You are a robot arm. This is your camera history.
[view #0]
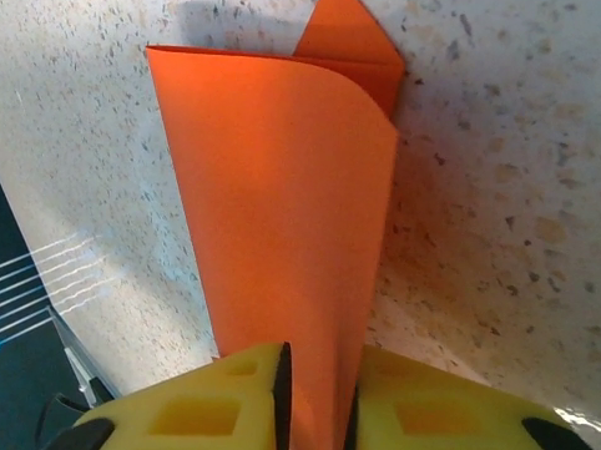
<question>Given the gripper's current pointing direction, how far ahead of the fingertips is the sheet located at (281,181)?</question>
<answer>Approximately 1.3 in.</answer>
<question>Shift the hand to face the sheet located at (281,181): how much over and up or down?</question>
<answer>Shift 0.3 in to the left and 0.9 in up.</answer>
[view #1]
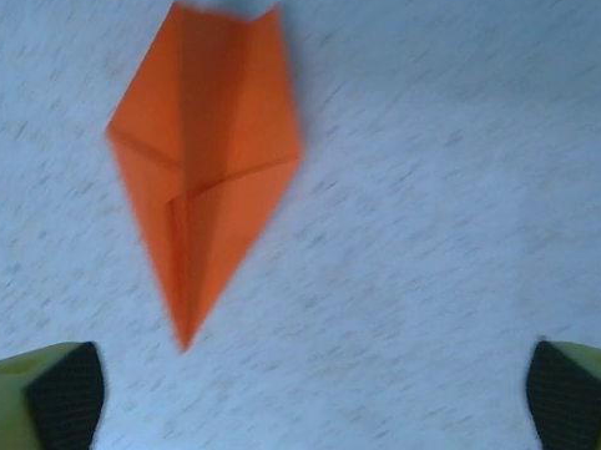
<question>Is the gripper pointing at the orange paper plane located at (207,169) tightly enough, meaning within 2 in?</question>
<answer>No</answer>
